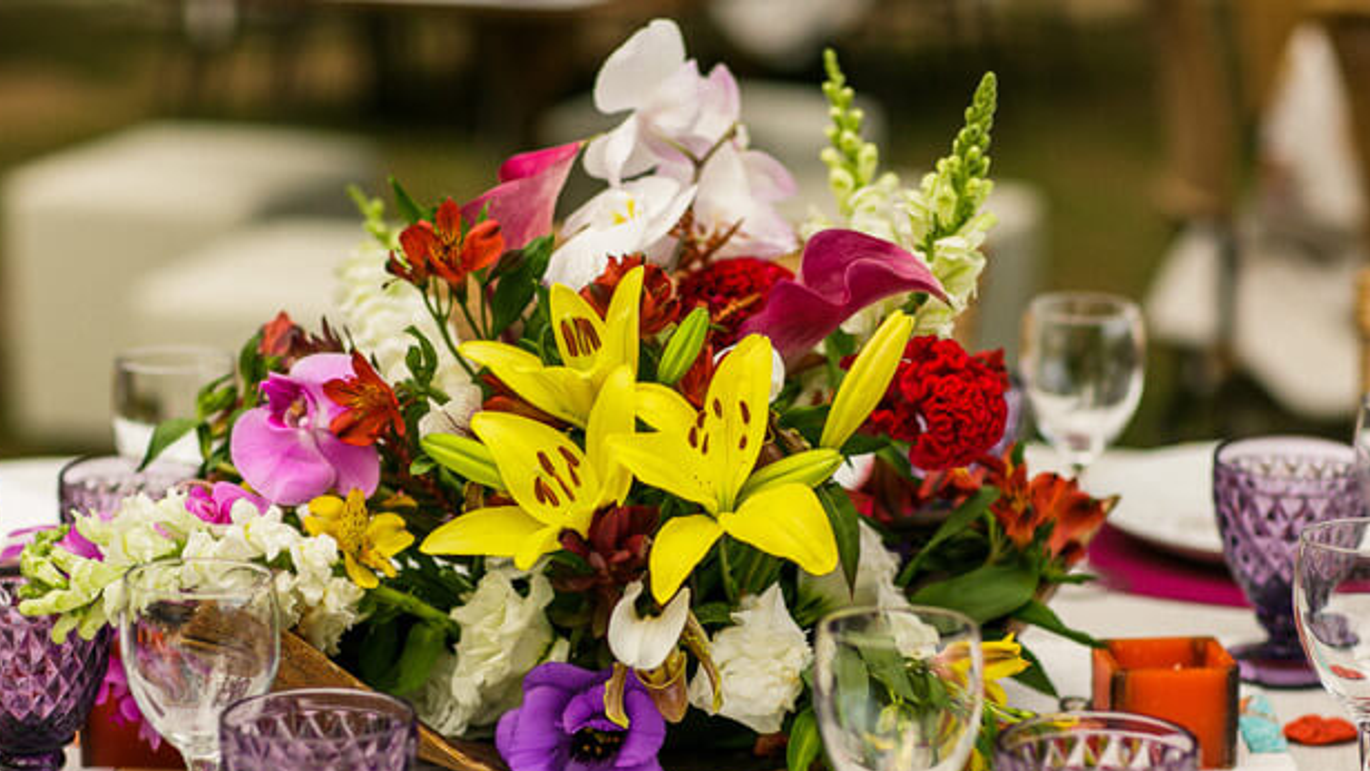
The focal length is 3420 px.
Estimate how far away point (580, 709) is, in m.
1.654
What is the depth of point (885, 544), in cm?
178.0
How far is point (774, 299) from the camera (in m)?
1.663
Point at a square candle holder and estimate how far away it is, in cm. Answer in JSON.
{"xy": [1175, 687], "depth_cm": 174.2}
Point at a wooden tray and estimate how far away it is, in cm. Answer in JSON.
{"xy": [493, 767], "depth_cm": 169.1}
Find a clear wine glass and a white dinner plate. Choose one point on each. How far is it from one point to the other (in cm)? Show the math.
Clear wine glass: pixel (186, 700), depth ≈ 154.4 cm
White dinner plate: pixel (1163, 498), depth ≈ 225.0 cm
Offset across the image ≈ 55.2 cm
Depth offset = 225.0 - 154.4 = 70.6 cm
Distance = √(offset across the image² + depth offset²) = √(55.2² + 70.6²) = 89.6 cm
